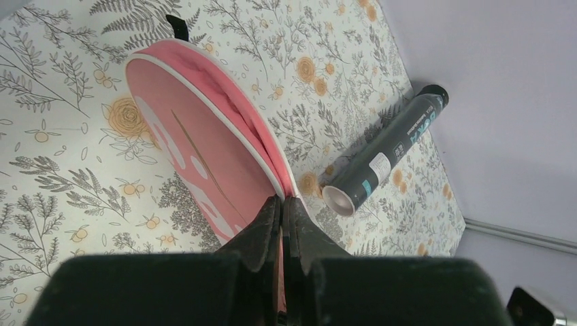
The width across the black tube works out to 6 cm.
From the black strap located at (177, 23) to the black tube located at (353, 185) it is 34 cm.
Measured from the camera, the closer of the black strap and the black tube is the black strap.
